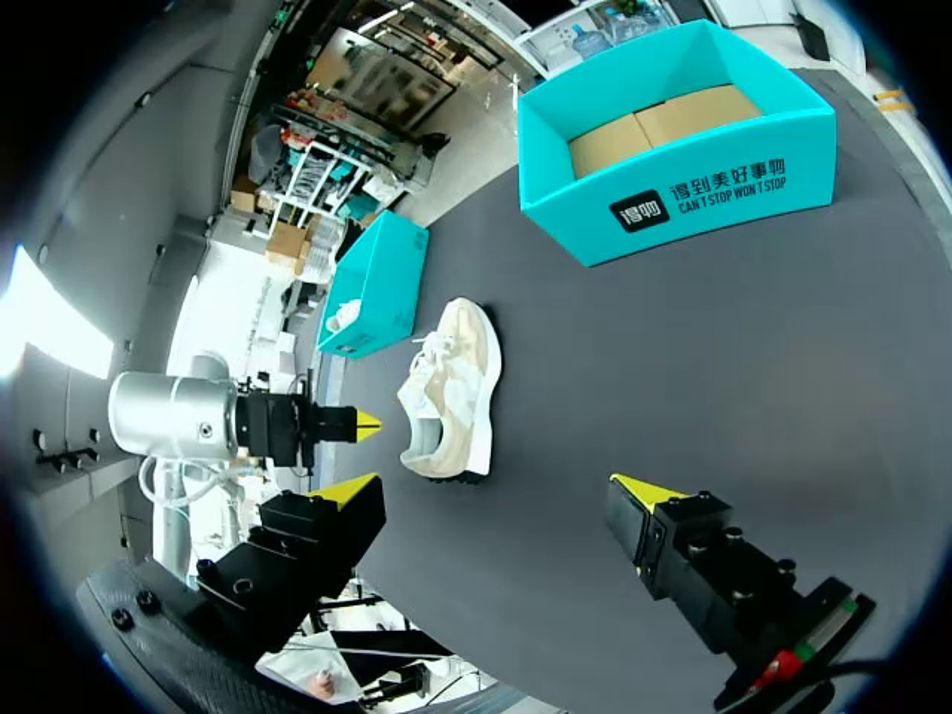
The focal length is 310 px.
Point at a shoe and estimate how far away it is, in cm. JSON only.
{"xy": [449, 390], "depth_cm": 42.1}
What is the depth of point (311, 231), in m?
2.395
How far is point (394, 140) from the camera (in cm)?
270.4
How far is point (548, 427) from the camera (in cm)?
39.3
